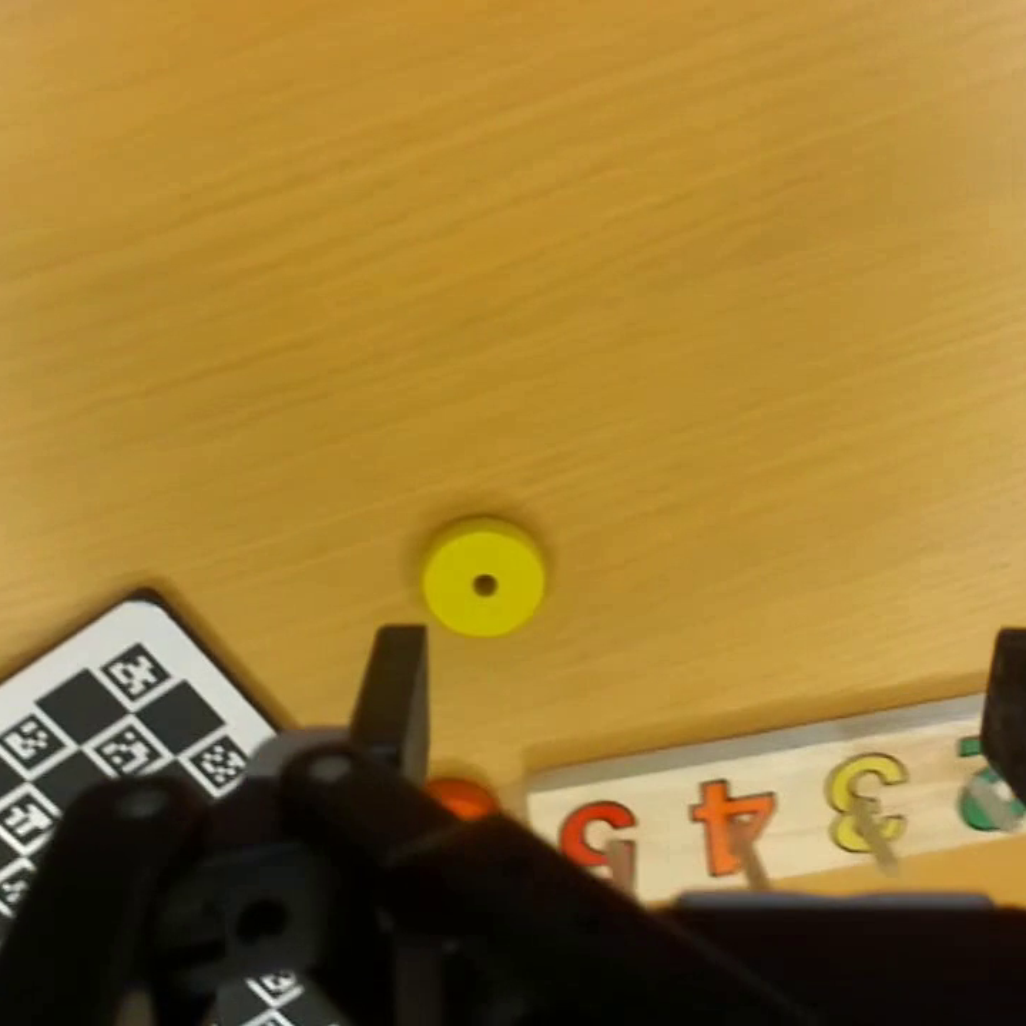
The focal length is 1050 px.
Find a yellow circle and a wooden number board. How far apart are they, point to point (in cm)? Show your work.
Yellow circle: pixel (482, 572), depth ≈ 30.7 cm
Wooden number board: pixel (785, 785), depth ≈ 35.0 cm
Offset in the image plane ≈ 12.4 cm
Depth offset = 35.0 − 30.7 = 4.3 cm
Total distance = √(offset in the image plane² + depth offset²) = √(12.4² + 4.3²) = 13.1 cm
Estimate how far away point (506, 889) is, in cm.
8.8
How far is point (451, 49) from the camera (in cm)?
25.7
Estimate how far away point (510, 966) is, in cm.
8.2
